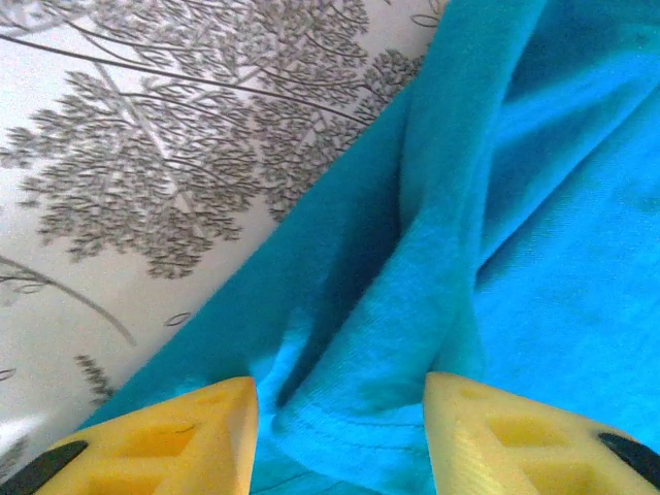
> how much do we shift the wrist sideways to center the fingers on the stitched hem seen at (371, 413)
Measure in cm.
right by 0.7
